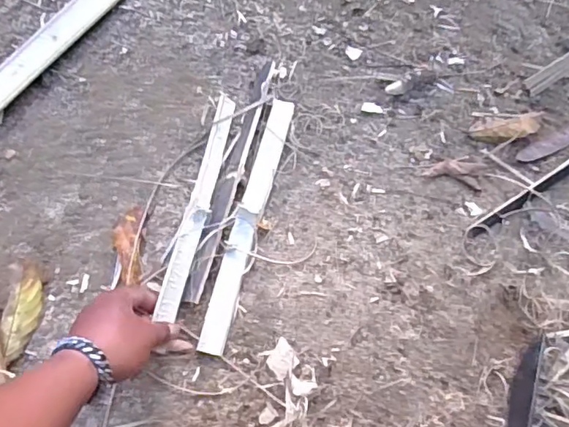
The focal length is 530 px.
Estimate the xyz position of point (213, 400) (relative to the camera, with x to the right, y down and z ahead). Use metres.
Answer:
(-0.074, 0.195, 0.554)

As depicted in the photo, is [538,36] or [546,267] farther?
[538,36]

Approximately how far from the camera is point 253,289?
0.594 m

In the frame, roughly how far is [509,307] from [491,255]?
0.200 ft

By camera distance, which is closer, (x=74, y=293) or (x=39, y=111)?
(x=74, y=293)

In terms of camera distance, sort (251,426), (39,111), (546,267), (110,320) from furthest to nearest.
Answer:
(39,111) → (546,267) → (251,426) → (110,320)

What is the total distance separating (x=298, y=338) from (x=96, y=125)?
369 mm

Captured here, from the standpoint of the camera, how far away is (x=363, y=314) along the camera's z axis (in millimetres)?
585

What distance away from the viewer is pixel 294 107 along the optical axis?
0.678 metres

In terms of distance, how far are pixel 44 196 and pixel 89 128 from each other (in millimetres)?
102

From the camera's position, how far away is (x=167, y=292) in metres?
0.559

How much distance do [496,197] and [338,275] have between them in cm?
22.2

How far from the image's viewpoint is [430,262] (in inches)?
24.05

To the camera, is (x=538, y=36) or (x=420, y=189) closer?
(x=420, y=189)

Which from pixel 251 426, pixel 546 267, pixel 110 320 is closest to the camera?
pixel 110 320

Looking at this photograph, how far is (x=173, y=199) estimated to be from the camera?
0.635 m

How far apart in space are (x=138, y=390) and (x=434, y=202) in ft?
1.307

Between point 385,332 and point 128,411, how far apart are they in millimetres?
283

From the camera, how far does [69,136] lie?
0.669m

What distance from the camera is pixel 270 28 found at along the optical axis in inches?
28.70

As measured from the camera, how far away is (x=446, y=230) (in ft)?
2.058

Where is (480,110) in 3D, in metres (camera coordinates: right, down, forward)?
(0.256, -0.135, 0.692)

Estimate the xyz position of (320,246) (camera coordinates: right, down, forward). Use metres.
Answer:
(0.042, 0.039, 0.617)
